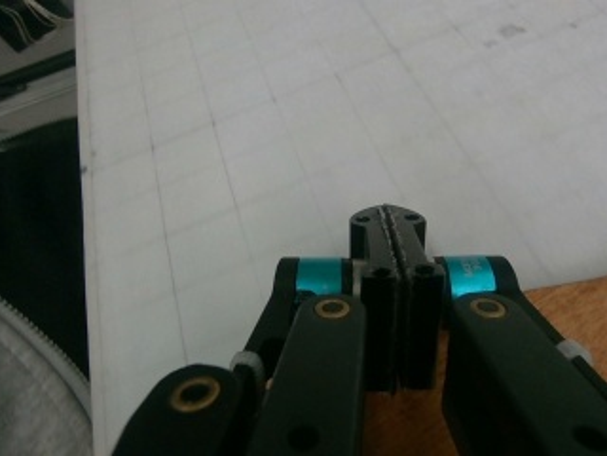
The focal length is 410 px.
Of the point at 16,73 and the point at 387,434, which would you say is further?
the point at 16,73

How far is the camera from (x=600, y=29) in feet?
0.406

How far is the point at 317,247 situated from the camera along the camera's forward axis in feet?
0.387

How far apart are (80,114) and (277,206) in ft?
0.324

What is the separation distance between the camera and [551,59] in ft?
0.403

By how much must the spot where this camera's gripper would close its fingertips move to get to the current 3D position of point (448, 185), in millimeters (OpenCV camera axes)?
(22, -20, 1)

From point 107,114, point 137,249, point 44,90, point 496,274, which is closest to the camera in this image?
point 496,274

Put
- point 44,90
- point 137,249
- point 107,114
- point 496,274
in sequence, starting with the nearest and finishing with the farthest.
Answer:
point 496,274 < point 137,249 < point 107,114 < point 44,90

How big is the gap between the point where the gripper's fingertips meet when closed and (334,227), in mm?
16

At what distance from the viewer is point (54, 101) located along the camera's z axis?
1.271 metres

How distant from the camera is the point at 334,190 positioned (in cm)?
12.4

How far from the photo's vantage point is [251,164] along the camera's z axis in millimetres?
138

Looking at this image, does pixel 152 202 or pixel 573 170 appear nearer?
pixel 573 170

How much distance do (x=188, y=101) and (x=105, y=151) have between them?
0.116ft

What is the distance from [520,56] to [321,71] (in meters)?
0.067

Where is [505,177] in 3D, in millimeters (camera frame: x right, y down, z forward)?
(56, -14, 109)

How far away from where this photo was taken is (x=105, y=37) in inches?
7.65

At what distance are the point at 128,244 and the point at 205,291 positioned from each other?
0.111 feet

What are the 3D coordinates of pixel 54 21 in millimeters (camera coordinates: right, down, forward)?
(-817, -678, 1427)

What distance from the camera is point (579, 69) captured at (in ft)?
0.388

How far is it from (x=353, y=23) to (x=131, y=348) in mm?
134

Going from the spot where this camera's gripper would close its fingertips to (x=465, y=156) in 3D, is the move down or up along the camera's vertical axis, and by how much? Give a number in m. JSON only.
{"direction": "up", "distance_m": 0.029}

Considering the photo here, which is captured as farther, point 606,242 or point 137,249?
point 137,249

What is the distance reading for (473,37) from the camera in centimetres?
13.6

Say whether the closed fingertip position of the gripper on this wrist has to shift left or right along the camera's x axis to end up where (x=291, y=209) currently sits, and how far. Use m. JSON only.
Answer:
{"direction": "left", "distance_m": 0.023}

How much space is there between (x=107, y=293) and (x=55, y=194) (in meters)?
0.151

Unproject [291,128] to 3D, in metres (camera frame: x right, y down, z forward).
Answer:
(-0.004, -0.034, 0.141)
